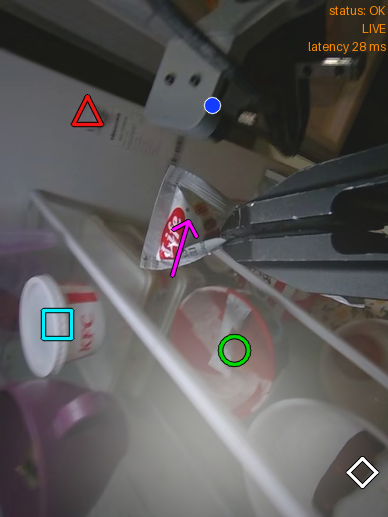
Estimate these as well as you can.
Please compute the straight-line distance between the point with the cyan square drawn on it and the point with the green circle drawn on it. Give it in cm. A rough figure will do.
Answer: 15
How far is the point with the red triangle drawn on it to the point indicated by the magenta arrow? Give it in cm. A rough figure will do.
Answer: 24
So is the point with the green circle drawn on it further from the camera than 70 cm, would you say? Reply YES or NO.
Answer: NO
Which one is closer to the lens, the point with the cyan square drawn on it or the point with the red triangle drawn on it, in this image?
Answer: point with the cyan square drawn on it
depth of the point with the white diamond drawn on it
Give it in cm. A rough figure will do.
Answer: 21
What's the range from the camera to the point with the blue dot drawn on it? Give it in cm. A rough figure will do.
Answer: 13
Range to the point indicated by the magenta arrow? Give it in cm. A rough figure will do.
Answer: 12
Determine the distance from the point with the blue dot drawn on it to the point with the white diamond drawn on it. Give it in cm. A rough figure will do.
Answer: 24
